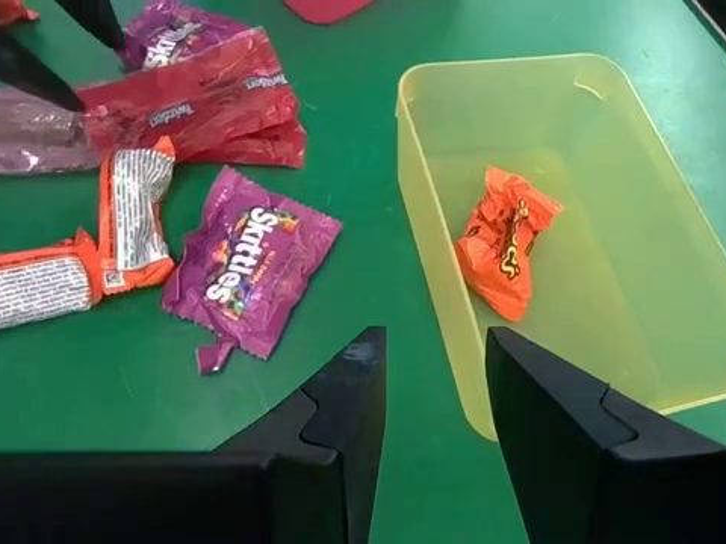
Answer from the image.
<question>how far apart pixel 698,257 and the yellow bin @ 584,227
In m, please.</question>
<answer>0.074 metres</answer>
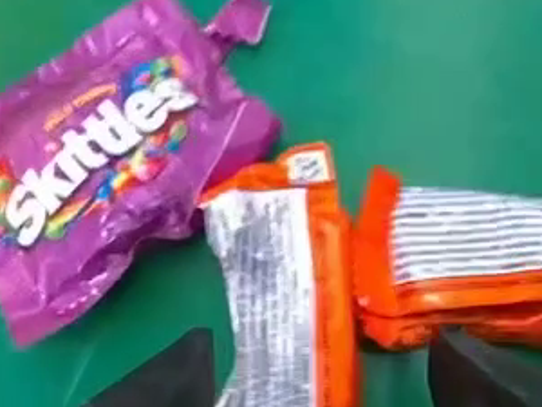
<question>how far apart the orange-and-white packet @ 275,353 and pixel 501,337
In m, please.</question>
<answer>0.049 metres</answer>
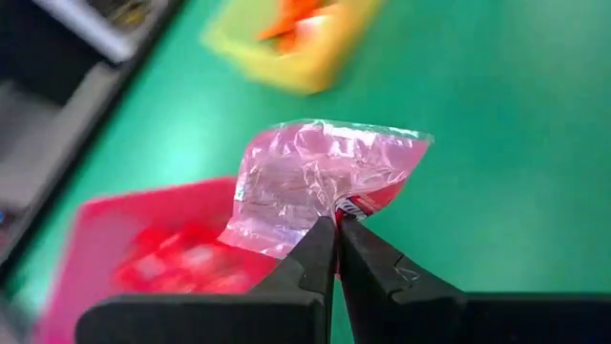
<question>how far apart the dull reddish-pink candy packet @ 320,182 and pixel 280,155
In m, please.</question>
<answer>0.021 metres</answer>
